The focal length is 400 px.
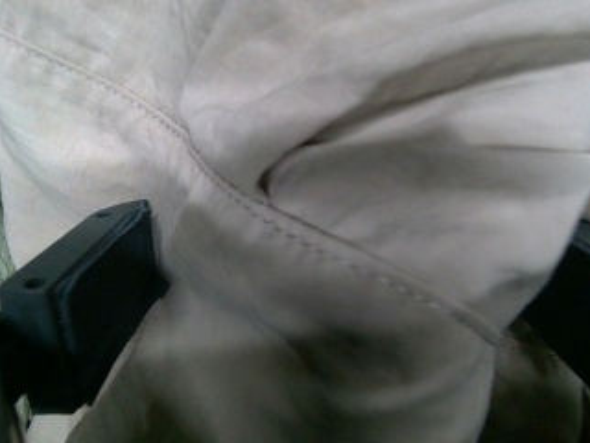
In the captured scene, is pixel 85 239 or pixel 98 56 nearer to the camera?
pixel 85 239

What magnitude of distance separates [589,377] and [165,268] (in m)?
0.092

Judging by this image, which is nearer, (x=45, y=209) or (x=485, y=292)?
(x=485, y=292)

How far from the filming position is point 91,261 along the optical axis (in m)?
0.074

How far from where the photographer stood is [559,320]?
0.080 metres

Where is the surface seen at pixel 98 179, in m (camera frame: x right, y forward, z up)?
(-0.049, 0.100, 0.010)

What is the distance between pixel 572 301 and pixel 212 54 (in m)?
0.095

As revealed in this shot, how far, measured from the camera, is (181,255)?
0.314 ft

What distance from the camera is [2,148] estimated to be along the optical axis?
0.366ft

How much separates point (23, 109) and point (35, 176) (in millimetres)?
17

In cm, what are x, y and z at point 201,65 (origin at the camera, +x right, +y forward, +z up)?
(-2.3, 9.8, 3.8)

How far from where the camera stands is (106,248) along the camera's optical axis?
0.258 ft

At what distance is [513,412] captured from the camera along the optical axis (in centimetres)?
9.0

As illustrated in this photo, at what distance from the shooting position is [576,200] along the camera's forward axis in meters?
0.080

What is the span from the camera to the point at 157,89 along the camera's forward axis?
10.0 centimetres

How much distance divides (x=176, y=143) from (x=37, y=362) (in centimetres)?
5.4

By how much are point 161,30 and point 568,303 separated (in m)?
0.111

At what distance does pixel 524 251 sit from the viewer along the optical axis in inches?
3.09

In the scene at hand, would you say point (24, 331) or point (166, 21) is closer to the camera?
point (24, 331)

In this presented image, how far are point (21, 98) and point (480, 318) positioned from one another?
0.119 meters

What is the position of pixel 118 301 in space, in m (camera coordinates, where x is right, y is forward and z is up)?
(-0.036, 0.083, -0.017)
